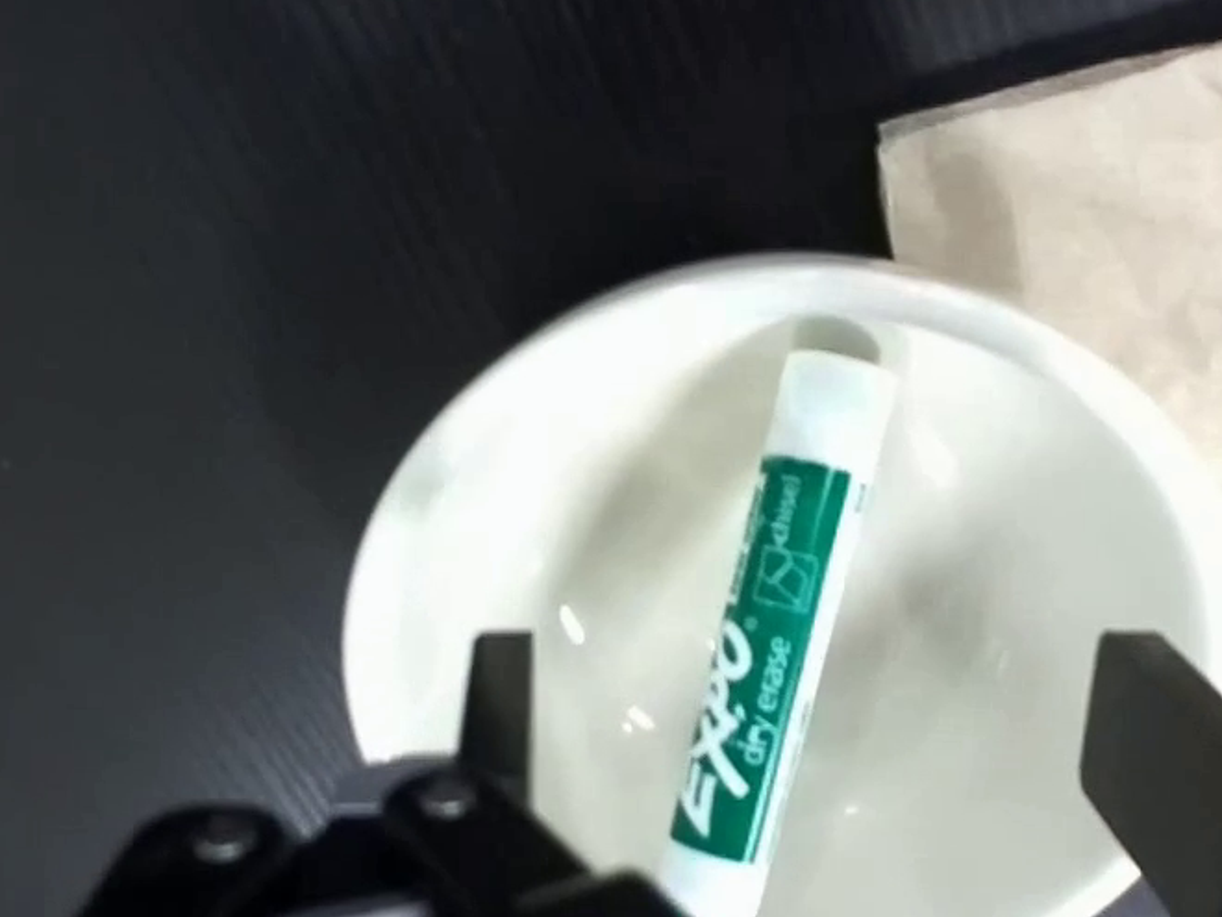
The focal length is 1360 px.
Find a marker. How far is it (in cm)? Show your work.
Position in the image: (780, 638)
Edge pixels: (719, 637), (823, 664)
Size in the image = √((823 - 719)² + (664 - 637)²) = 107 px
True size ≈ 1.5 cm
Distance from the camera = focal length × true size / size in the image = 1360 × 1.5 / 107 = 19.1 cm
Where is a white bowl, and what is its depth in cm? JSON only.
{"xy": [993, 656], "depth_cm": 23.7}
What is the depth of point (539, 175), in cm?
22.1
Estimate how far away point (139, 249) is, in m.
0.23
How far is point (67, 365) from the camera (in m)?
0.24
